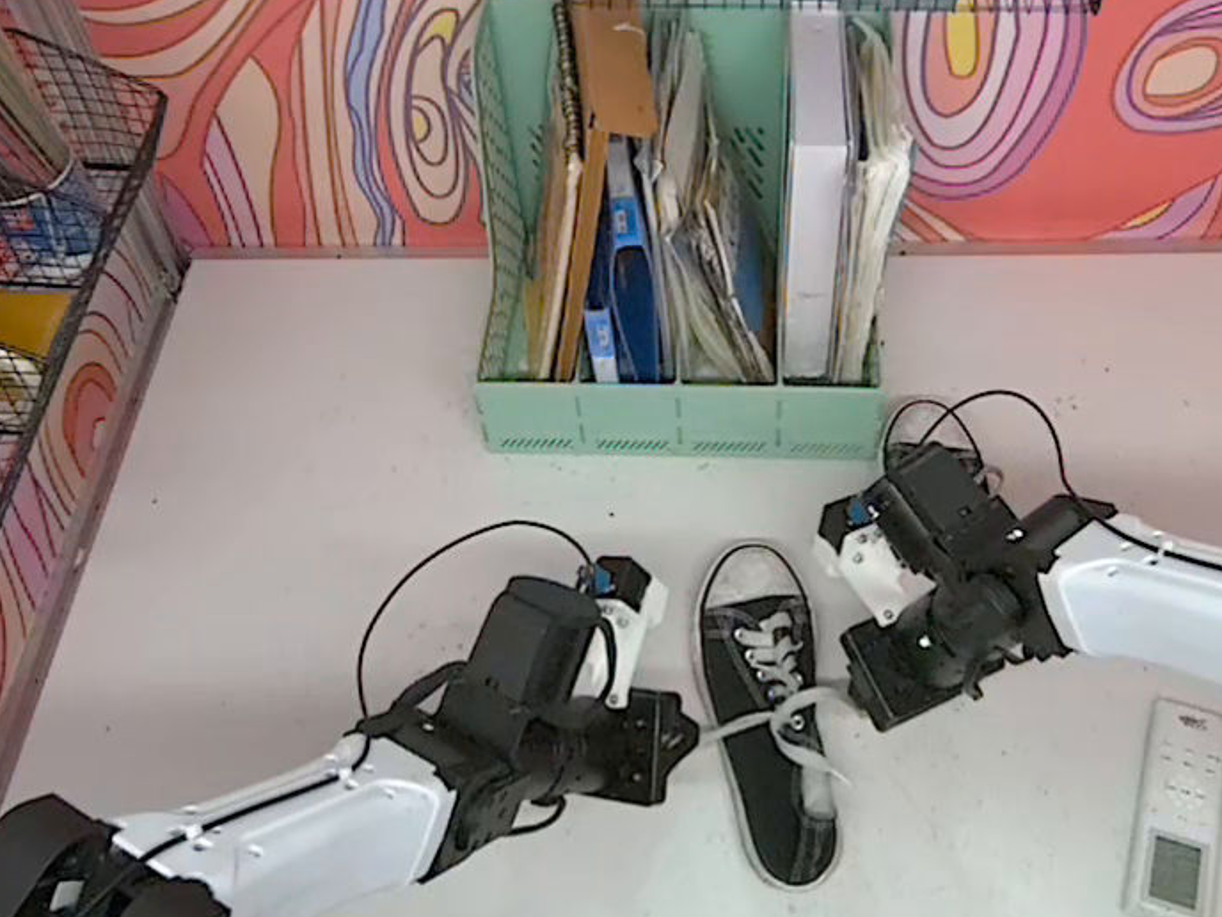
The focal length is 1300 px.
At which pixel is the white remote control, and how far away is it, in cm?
(1173, 843), 85.8 cm
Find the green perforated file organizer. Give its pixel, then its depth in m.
(515, 413), 1.040 m
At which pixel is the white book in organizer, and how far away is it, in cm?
(803, 356), 110.1 cm
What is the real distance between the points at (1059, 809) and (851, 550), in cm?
23.6
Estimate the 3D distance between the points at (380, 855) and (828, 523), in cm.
38.6
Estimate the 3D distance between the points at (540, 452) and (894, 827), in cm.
40.8
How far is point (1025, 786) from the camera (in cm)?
90.2
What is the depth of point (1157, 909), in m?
0.835
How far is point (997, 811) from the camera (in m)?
0.895
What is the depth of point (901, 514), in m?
0.778
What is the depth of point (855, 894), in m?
0.861
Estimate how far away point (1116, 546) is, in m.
0.654
